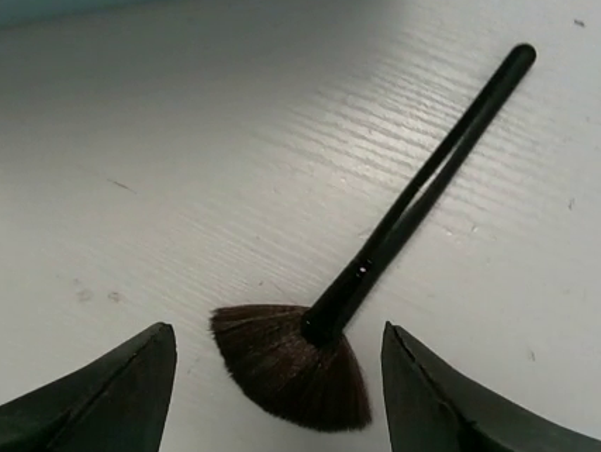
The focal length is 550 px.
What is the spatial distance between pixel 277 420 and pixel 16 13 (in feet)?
0.713

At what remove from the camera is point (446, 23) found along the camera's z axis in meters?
0.240

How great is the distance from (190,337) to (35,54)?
152 mm

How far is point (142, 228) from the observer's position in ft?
0.844

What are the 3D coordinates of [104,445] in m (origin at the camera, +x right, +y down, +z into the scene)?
(-0.034, 0.039, 0.093)

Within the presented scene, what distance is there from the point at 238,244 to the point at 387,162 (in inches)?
2.96

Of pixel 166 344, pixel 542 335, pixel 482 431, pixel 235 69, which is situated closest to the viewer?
pixel 482 431

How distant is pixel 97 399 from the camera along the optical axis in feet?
0.297

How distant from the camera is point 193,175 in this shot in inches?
10.01

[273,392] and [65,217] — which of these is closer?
[273,392]

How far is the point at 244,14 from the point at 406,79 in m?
0.077

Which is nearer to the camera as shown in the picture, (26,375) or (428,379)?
(428,379)

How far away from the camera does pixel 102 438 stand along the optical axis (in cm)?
9.2

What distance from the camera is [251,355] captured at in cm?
24.4

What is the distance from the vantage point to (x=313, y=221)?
0.246m

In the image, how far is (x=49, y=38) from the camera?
26.4 centimetres

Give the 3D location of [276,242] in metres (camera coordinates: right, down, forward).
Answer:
(-0.011, 0.008, 0.248)

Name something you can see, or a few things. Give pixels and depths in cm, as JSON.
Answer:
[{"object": "black flared brush", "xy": [413, 206], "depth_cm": 23.6}]
